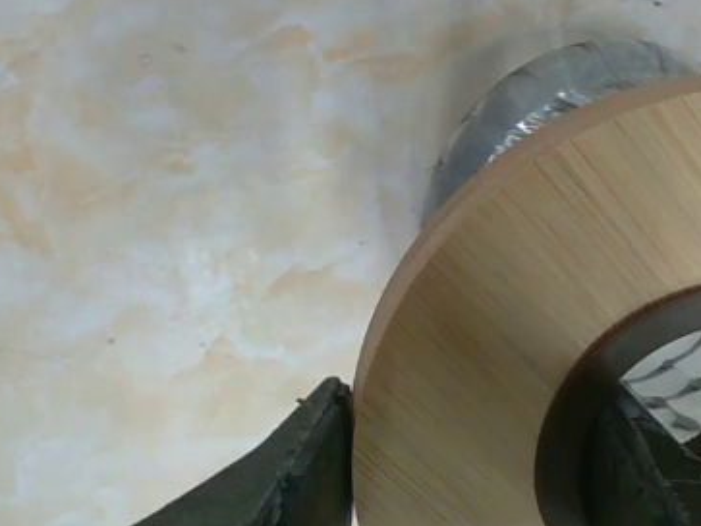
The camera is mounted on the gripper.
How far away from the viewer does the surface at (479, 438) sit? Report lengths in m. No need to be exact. 0.13 metres
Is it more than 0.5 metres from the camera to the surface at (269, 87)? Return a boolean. false
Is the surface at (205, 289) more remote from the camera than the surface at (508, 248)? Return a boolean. true
